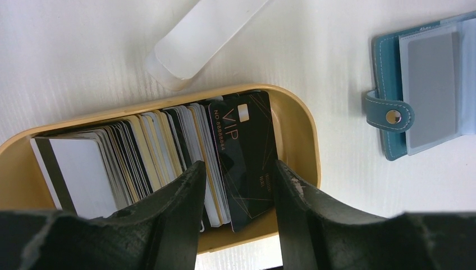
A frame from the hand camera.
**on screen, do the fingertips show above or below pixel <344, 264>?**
In the picture, the fingertips are above pixel <344, 264>.

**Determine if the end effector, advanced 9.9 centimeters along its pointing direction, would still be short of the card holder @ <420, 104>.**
no

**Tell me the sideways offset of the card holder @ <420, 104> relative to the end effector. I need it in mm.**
Close to 146 millimeters to the right.

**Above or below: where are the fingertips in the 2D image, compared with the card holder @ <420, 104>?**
In the 2D image, the fingertips are below the card holder @ <420, 104>.

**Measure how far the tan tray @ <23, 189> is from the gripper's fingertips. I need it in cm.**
Around 13.0 centimeters to the tan tray @ <23, 189>.

